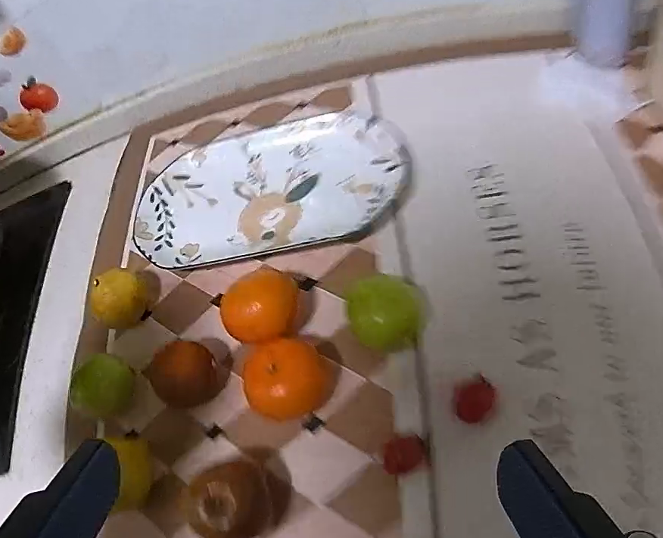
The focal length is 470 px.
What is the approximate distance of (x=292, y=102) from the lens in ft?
1.753

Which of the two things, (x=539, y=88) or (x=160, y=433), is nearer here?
(x=160, y=433)

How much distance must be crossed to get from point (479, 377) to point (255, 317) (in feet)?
0.555

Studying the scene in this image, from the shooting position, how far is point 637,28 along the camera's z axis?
0.457m

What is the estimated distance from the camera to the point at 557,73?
1.479 feet

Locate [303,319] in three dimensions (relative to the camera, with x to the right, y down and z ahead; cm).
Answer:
(-2.3, 4.2, 38.5)

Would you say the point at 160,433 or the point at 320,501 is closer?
the point at 320,501

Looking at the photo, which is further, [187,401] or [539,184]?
[539,184]

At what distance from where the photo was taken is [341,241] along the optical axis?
0.415 metres

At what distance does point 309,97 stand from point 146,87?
22.4 centimetres

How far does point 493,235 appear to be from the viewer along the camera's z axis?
0.382m

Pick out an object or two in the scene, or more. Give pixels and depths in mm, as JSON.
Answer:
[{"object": "checked brown-and-pink mat", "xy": [356, 524], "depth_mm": 292}, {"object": "brown round fruit", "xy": [231, 501], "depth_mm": 268}, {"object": "green apple", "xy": [384, 309], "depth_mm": 324}, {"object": "yellow lemon-like fruit", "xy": [118, 296], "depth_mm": 399}]

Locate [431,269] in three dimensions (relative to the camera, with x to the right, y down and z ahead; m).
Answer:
(0.083, -0.001, 0.381)

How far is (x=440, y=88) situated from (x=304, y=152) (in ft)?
0.564

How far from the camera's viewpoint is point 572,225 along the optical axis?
1.209ft

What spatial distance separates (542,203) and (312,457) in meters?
0.289

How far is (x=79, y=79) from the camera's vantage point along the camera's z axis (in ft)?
1.721

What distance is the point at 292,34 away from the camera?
0.522 metres
